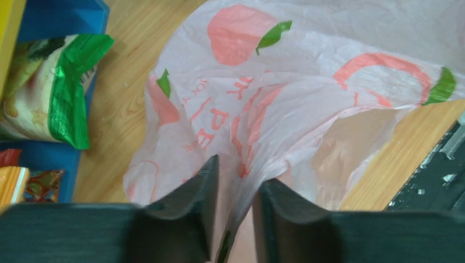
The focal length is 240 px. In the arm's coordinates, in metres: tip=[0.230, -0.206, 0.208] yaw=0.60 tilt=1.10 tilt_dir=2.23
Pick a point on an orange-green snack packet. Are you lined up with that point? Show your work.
Orange-green snack packet: at (54, 62)
Going straight down, the gripper lands at: (249, 173)
Error right in the image: about -0.227 m
Error up in the image: about 0.123 m
Image right, in the arm's axes = (cos(yaw), sin(yaw)) = (cos(0.60), sin(0.60)) = (0.825, 0.565)
Image up, in the arm's axes = (-sin(yaw), cos(yaw)) = (-0.565, 0.825)
Move = error right * image right + error up * image up = -0.227 * (0.825, 0.565) + 0.123 * (-0.565, 0.825) = (-0.257, -0.027) m
Goal = tip + move = (0.230, -0.206) + (-0.257, -0.027) = (-0.027, -0.233) m
Distance to move = sqrt((-0.257)^2 + (-0.027)^2) = 0.258 m
Lined up (within 0.02 m)? 0.258 >= 0.02, so no
